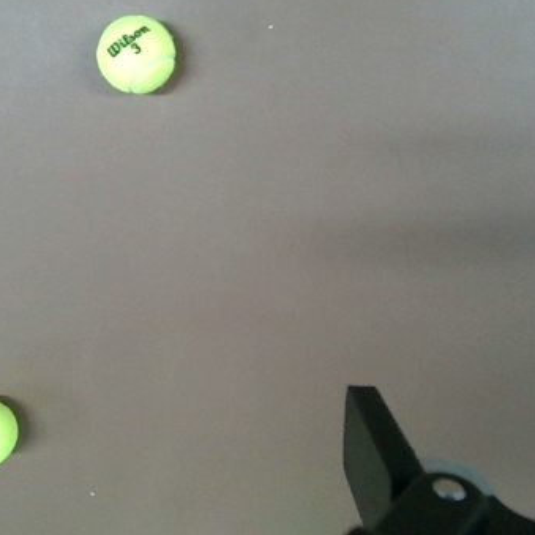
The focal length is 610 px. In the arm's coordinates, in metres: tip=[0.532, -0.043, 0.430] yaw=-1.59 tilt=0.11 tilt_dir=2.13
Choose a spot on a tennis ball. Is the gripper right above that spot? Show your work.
Tennis ball: pixel (138, 54)
Spot straight below the gripper: (234, 186)
Gap right in the image ≈ -0.078 m
Gap up in the image ≈ 0.123 m
Image right, in the arm's axes = (cos(yaw), sin(yaw)) = (cos(-1.59), sin(-1.59)) = (-0.019, -1.000)
Image up, in the arm's axes = (-sin(yaw), cos(yaw)) = (1.000, -0.019)
Move = gap right × image right + gap up × image up = -0.078 × (-0.019, -1.000) + 0.123 × (1.000, -0.019) = (0.124, 0.076) m
Goal = tip + move = (0.532, -0.043) + (0.124, 0.076) = (0.656, 0.033) m
Distance to move = √(0.124² + 0.076²) = 0.145 m
Lined up (within 0.02 m)? 0.145 ≥ 0.02, so no
